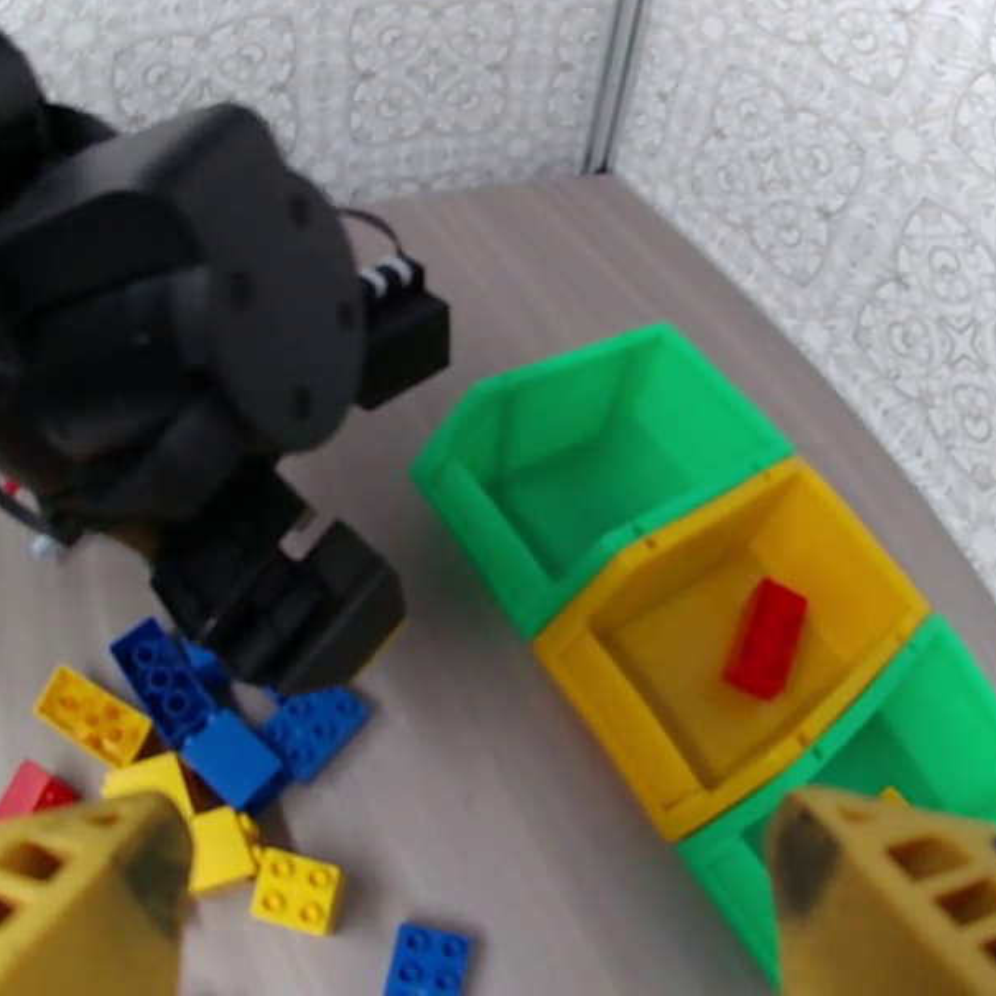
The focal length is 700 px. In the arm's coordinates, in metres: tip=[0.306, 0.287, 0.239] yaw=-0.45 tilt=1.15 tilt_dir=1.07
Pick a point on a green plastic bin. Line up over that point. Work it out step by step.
Green plastic bin: pixel (568, 455)
Going straight down, the gripper lands at: (442, 922)
Offset right in the picture ≈ 0.073 m
Offset up in the picture ≈ 0.279 m
Picture right, in the arm's axes = (cos(yaw), sin(yaw)) = (cos(-0.45), sin(-0.45)) = (0.900, -0.435)
Picture up, in the arm's axes = (-sin(yaw), cos(yaw)) = (0.435, 0.900)
Move = offset right * picture right + offset up * picture up = 0.073 * (0.900, -0.435) + 0.279 * (0.435, 0.900) = (0.187, 0.219) m
Target = tip + move = (0.306, 0.287) + (0.187, 0.219) = (0.493, 0.506) m
Length of the move = sqrt(0.187^2 + 0.219^2) = 0.288 m
Lined up before moving (within 0.02 m)? 0.288 >= 0.02, so no
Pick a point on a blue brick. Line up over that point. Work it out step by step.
Blue brick: pixel (432, 958)
Going straight down, the gripper lands at: (442, 922)
Offset right in the picture ≈ -0.005 m
Offset up in the picture ≈ -0.019 m
Picture right, in the arm's axes = (cos(yaw), sin(yaw)) = (cos(-0.45), sin(-0.45)) = (0.900, -0.435)
Picture up, in the arm's axes = (-sin(yaw), cos(yaw)) = (0.435, 0.900)
Move = offset right * picture right + offset up * picture up = -0.005 * (0.900, -0.435) + (-0.019) * (0.435, 0.900) = (-0.013, -0.015) m
Target = tip + move = (0.306, 0.287) + (-0.013, -0.015) = (0.293, 0.272) m
Length of the move = sqrt((-0.013)^2 + (-0.015)^2) = 0.01985 m
Lined up before moving (within 0.02 m)? 0.01985 < 0.02, so yes
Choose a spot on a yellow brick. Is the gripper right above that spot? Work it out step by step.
Yellow brick: pixel (107, 726)
Going straight down, the gripper lands at: (442, 922)
Offset right in the picture ≈ -0.166 m
Offset up in the picture ≈ 0.073 m
Picture right, in the arm's axes = (cos(yaw), sin(yaw)) = (cos(-0.45), sin(-0.45)) = (0.900, -0.435)
Picture up, in the arm's axes = (-sin(yaw), cos(yaw)) = (0.435, 0.900)
Move = offset right * picture right + offset up * picture up = -0.166 * (0.900, -0.435) + 0.073 * (0.435, 0.900) = (-0.118, 0.138) m
Target = tip + move = (0.306, 0.287) + (-0.118, 0.138) = (0.188, 0.425) m
Length of the move = sqrt((-0.118)^2 + 0.138^2) = 0.182 m
Lined up (within 0.02 m)? 0.182 >= 0.02, so no
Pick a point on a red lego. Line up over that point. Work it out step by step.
Red lego: pixel (766, 642)
Going straight down, the gripper lands at: (442, 922)
Offset right in the picture ≈ 0.171 m
Offset up in the picture ≈ 0.138 m
Picture right, in the arm's axes = (cos(yaw), sin(yaw)) = (cos(-0.45), sin(-0.45)) = (0.900, -0.435)
Picture up, in the arm's axes = (-sin(yaw), cos(yaw)) = (0.435, 0.900)
Move = offset right * picture right + offset up * picture up = 0.171 * (0.900, -0.435) + 0.138 * (0.435, 0.900) = (0.214, 0.050) m
Target = tip + move = (0.306, 0.287) + (0.214, 0.050) = (0.520, 0.337) m
Length of the move = sqrt(0.214^2 + 0.050^2) = 0.220 m
Lined up before moving (within 0.02 m)? 0.220 >= 0.02, so no
